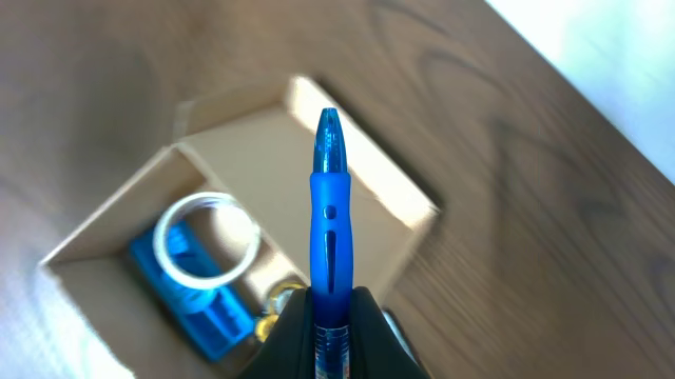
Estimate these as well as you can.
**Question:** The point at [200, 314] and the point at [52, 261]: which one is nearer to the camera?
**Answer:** The point at [52, 261]

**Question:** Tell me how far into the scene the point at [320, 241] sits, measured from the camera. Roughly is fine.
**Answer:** 9 centimeters

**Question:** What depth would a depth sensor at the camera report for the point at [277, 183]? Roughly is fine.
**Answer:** 30 centimeters

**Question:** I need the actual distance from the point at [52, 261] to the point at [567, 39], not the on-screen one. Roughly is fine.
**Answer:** 52 centimeters

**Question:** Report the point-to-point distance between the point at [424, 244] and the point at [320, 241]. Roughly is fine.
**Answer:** 30 centimeters

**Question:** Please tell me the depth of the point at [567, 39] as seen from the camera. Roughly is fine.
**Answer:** 36 centimeters

